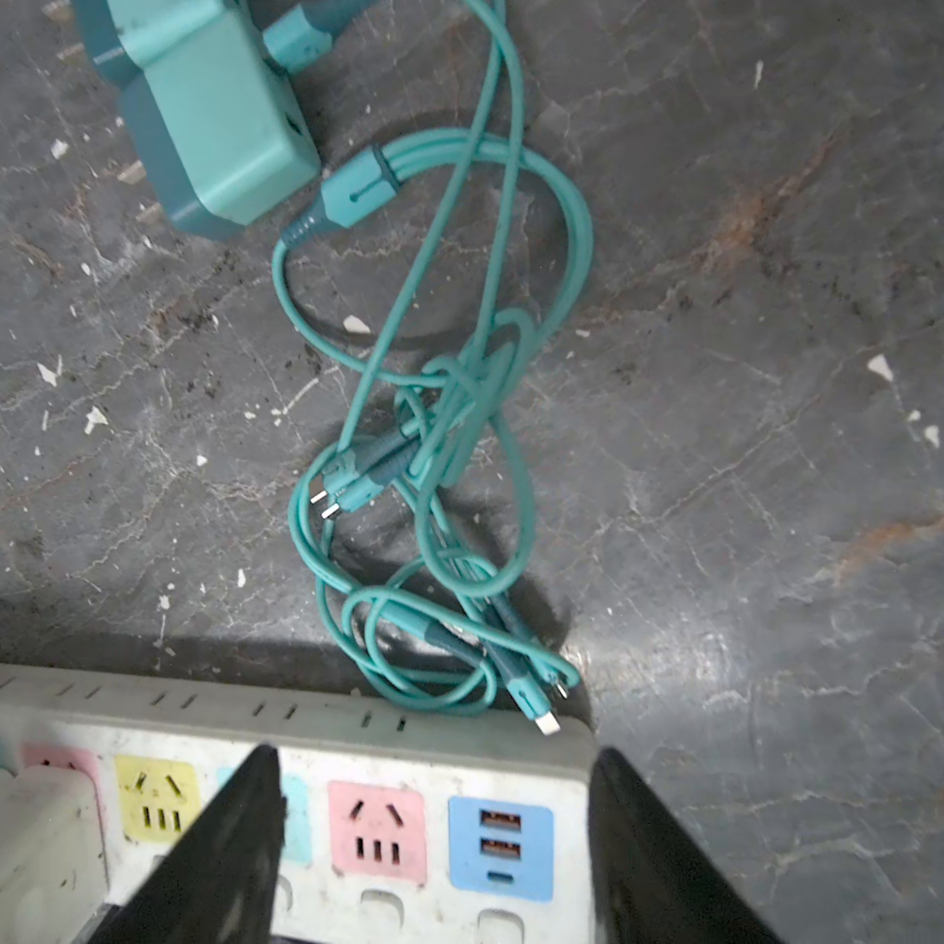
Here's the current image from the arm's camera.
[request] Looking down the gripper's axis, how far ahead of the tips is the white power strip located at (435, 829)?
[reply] Looks like 1.9 inches.
